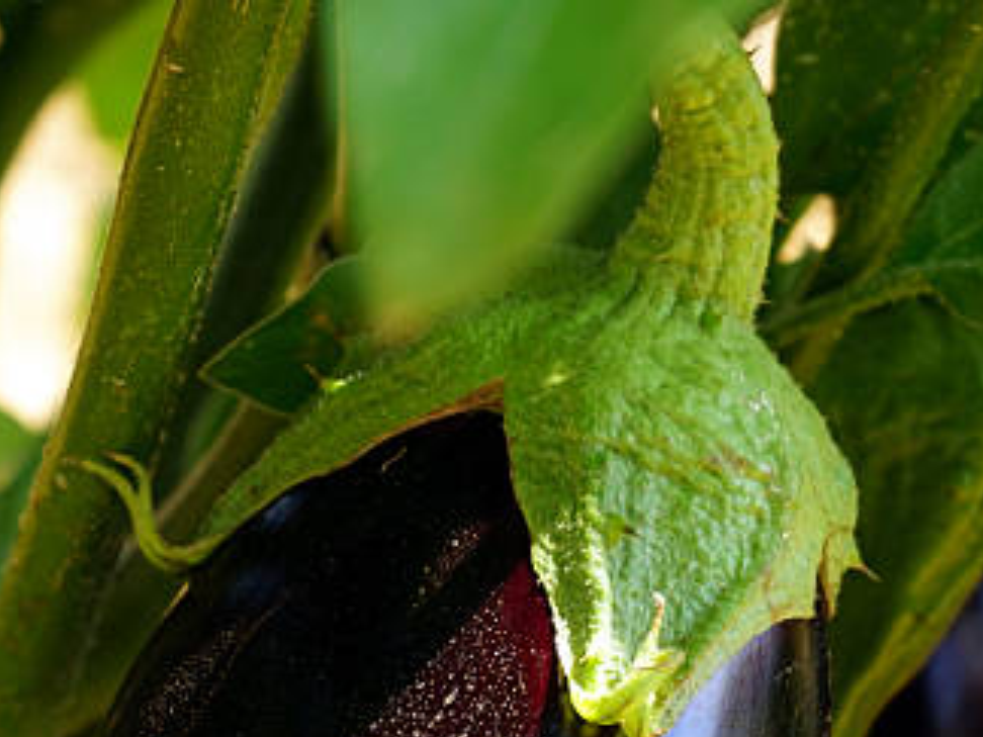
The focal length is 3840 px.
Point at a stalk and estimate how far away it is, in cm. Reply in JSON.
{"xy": [708, 180], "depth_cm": 54.9}
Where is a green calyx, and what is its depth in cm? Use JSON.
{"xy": [617, 420], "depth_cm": 52.8}
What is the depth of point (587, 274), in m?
0.559
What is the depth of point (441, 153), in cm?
33.6
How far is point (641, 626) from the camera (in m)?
0.516
